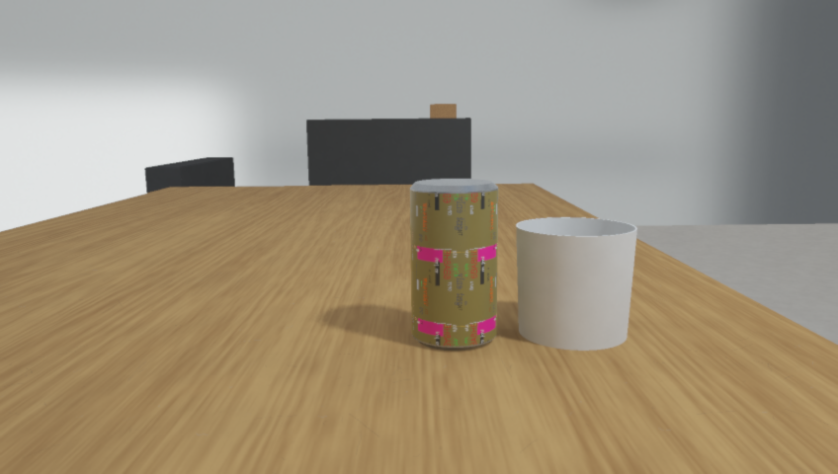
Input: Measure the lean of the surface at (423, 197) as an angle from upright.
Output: About 1°
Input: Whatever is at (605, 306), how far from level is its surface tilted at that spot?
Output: About 88°
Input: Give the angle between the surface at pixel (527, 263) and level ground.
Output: About 88°
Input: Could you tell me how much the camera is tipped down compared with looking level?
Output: About 10°
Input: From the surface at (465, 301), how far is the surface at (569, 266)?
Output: About 0.08 m
